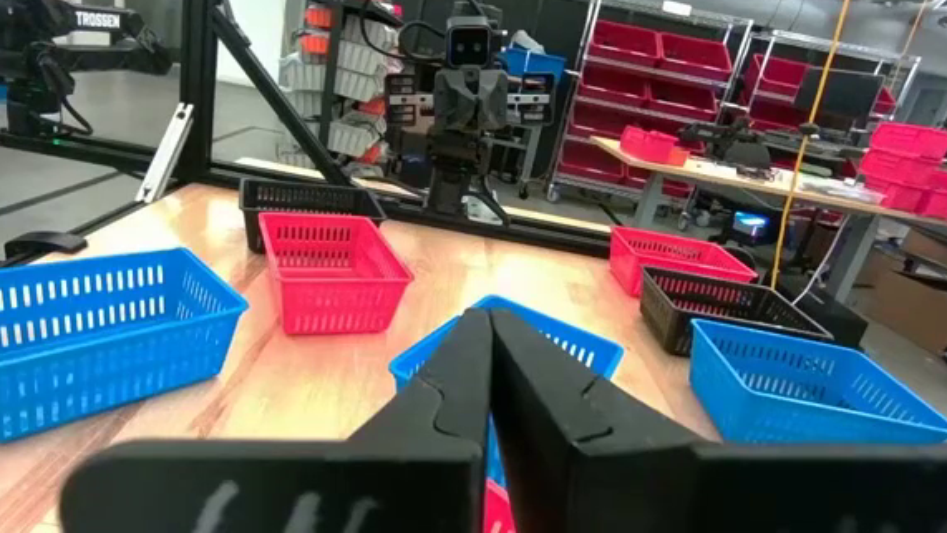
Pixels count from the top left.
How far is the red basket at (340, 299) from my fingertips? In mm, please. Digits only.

327

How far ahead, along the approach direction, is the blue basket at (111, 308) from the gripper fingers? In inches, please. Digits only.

9.7

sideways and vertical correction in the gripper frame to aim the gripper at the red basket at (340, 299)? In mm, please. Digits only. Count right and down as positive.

[-86, 139]

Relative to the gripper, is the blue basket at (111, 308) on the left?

yes

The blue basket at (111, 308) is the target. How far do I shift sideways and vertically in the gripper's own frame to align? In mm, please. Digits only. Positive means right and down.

[-246, 128]

